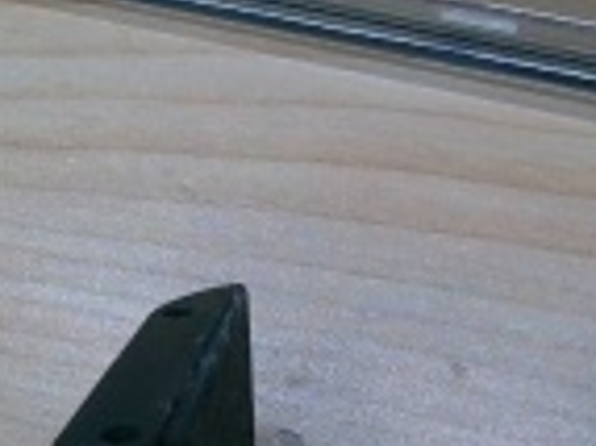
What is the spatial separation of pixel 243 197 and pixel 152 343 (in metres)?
0.05

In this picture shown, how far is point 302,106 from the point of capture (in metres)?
0.14

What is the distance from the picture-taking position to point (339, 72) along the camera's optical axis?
0.466 feet

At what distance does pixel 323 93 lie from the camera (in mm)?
140

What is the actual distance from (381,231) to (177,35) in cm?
5.0

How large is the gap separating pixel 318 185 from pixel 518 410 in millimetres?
43

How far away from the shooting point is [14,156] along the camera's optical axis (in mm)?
137

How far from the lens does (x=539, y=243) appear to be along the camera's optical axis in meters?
0.12

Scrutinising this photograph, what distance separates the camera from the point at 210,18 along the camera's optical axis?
0.496 ft

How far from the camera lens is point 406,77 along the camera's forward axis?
0.14 meters

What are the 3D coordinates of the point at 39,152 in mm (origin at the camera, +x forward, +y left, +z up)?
(137, 37, 10)

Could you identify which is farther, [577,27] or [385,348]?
[577,27]

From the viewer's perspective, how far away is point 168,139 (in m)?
0.14

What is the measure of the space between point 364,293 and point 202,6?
60mm

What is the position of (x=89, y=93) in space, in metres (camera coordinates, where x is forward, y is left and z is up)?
(0.144, 0.031, 0.019)

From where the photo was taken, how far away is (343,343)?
11.4cm

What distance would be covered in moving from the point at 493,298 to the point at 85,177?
6.0 cm

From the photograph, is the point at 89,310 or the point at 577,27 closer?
the point at 89,310

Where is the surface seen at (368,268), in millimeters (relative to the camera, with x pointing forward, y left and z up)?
(121, -10, -6)

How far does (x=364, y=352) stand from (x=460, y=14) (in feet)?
0.20
